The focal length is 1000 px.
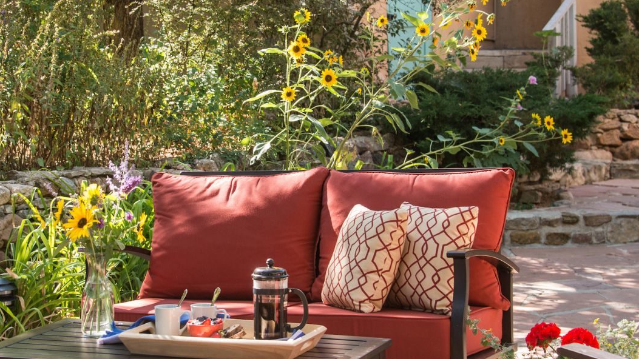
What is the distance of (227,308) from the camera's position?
3835 mm

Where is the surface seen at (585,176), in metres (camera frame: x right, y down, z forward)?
(2.78, -0.03, 10.72)

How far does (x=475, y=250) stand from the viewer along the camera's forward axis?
3.58 metres

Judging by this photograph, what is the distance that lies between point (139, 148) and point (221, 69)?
1.97 meters

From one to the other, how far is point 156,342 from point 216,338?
175 mm

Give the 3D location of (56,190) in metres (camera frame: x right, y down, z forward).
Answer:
(-1.50, 0.06, 5.61)

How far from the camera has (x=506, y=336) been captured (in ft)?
12.8

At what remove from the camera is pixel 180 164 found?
619cm

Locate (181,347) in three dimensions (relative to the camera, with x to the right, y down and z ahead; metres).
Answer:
(-0.40, 0.49, 2.85)

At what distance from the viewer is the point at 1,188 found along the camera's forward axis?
17.0 feet

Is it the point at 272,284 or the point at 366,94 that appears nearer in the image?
the point at 272,284

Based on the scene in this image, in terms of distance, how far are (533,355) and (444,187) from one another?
0.82m

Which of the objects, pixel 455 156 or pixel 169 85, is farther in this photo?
pixel 455 156

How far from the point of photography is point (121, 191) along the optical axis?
456cm

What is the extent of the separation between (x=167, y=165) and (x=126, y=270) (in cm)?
118

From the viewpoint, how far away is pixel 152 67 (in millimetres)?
6793

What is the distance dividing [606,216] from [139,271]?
15.1 ft

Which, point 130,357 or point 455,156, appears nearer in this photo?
point 130,357

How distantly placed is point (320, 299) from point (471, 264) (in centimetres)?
61

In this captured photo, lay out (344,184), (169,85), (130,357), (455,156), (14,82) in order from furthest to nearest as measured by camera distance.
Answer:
(455,156)
(169,85)
(14,82)
(344,184)
(130,357)

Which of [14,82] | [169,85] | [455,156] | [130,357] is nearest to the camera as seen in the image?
[130,357]

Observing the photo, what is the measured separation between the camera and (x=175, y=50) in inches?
315

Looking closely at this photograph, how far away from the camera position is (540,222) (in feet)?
27.9
